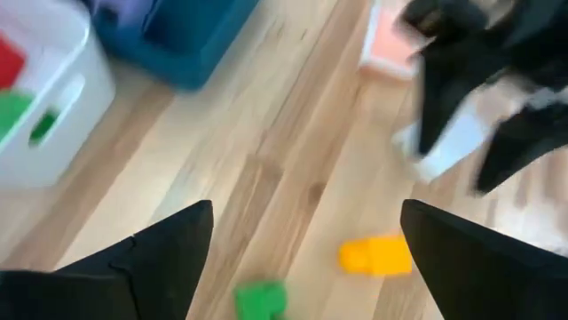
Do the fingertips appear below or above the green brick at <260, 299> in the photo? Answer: Above.
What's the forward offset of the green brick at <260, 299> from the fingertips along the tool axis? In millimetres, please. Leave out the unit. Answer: 77
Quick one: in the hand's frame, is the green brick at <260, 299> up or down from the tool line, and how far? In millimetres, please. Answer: down 120
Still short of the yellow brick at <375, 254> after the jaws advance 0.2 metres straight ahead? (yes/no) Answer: No.
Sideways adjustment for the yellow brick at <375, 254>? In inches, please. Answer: right 2.7
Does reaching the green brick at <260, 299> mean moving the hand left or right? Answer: left
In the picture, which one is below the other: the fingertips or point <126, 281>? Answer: Point <126, 281>.
